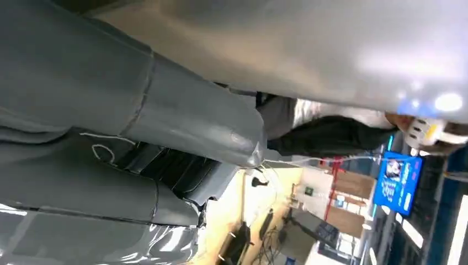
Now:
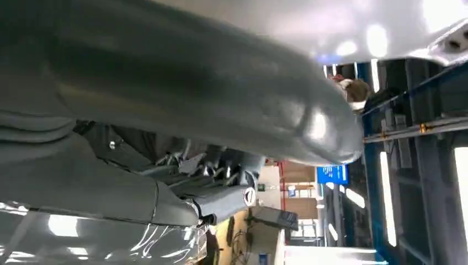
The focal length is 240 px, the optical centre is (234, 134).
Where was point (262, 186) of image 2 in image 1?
[311, 190]
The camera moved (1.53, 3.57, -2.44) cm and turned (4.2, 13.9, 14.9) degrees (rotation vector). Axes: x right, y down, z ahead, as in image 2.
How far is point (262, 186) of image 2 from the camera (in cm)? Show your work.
Match in image 1: (311, 190)
Lens distortion: small
With the camera's turn undone = (311, 190) rotated by (-4.2, -13.9, -14.9) degrees = (265, 192)
Parallax in y = 192 - 186 = 6 px, too small to triangulate
Estimated depth: about 169.9 cm
